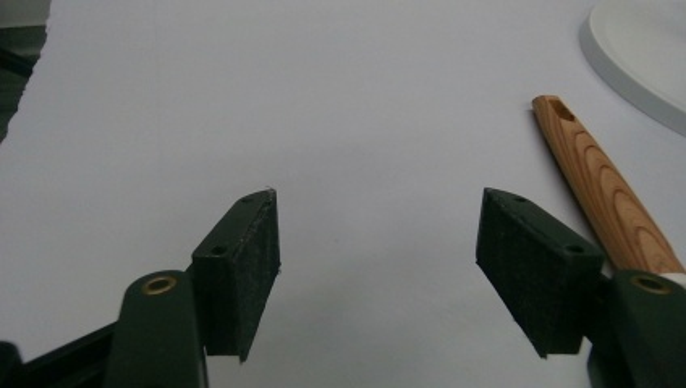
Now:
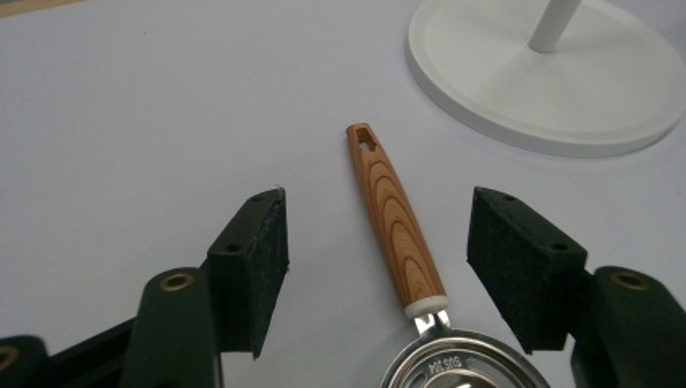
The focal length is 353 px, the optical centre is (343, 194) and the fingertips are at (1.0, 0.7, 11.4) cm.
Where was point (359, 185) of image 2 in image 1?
[554, 153]
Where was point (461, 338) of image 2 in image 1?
out of view
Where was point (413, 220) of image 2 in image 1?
[632, 192]
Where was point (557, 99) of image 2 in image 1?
out of view
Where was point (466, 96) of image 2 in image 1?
[660, 89]
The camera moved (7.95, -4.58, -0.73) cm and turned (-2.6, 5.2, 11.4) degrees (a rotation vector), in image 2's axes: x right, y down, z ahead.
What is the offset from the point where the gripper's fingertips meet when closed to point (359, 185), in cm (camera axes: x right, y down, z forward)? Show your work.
Same point in image 1: (554, 153)
Lens distortion: small
Corrected for the turn = (554, 153) rotated by (2.6, -5.2, -11.4) degrees = (501, 103)
Parallax in x = 501 − 359 = 142 px
Pixels from centre = 501 − 343 = 158 px
Depth = (focal length × move right − pixels from centre × move ahead) ÷ parallax = (353 × 7.95 − 158 × (-0.73)) ÷ 142 = (2806.35 − (-115.34)) ÷ 142 = 2921.69 ÷ 142 = 20.6 cm
Right of the camera = (x − centre x) × depth ÷ focal length = (359 − 343) × 20.6 ÷ 353 = 0.9 cm
Down from the camera = (y − centre y) × depth ÷ focal length = (185 − 194) × 20.6 ÷ 353 = -0.5 cm
Offset = (right, down, depth) − fingertips = (0.9, -0.5, 20.6) − (1.0, 0.7, 11.4) = (-0.1, -1.2, 9.2) cm
Would the fingertips close on that exact spot? no
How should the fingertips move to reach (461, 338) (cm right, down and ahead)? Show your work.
Same point in image 1: out of view, so can't triangulate
Depth ≈ 14.9 cm
Right of the camera ≈ 5.1 cm
Down from the camera ≈ 6.2 cm
Offset = (right, down, depth) − fingertips = (5.1, 6.2, 14.9) − (1.0, 0.7, 11.4) = (4.1, 5.5, 3.5) cm
Would the fingertips close on that exact spot? no
